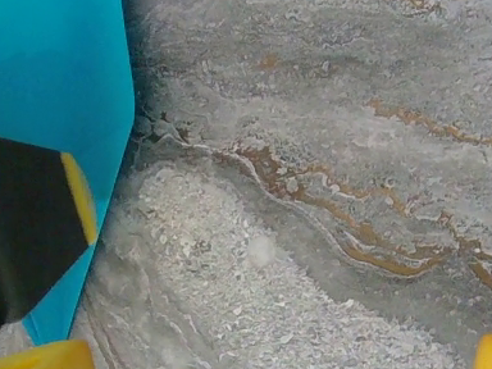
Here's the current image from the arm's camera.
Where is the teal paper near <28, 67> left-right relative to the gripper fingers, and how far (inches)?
Left 4.6 in
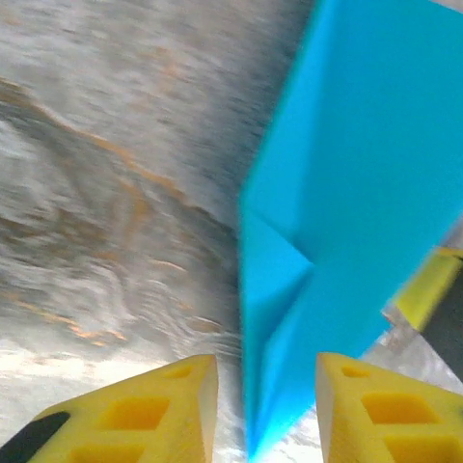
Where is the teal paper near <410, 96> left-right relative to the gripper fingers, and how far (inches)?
Right 1.7 in
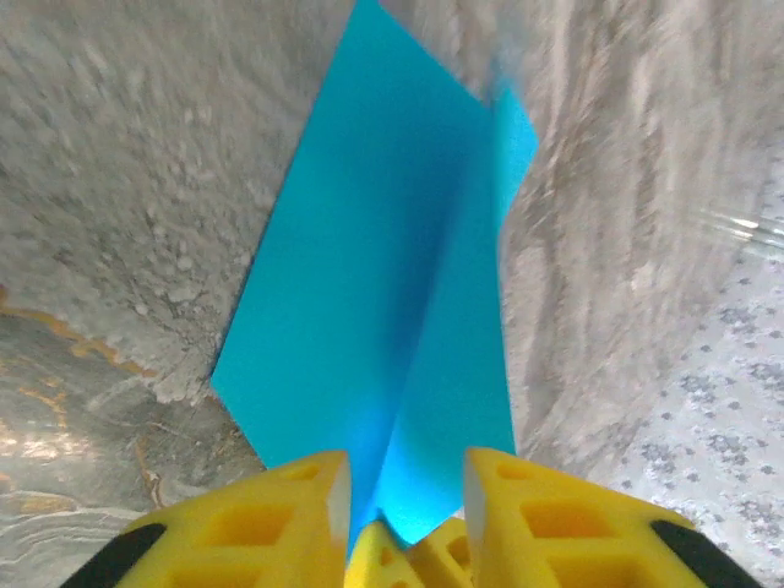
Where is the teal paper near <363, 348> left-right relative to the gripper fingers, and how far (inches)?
Left 0.5 in
